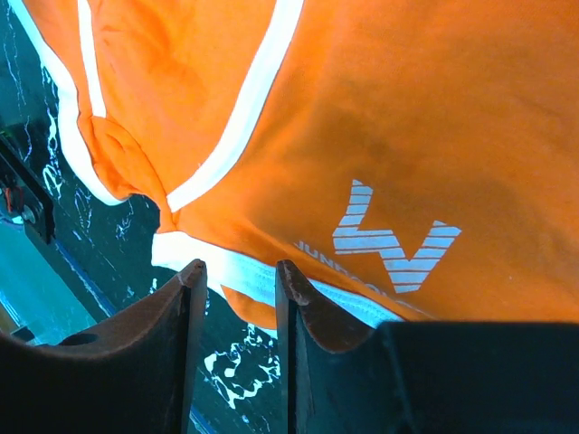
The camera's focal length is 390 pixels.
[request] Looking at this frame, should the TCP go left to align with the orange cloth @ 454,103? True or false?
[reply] False.
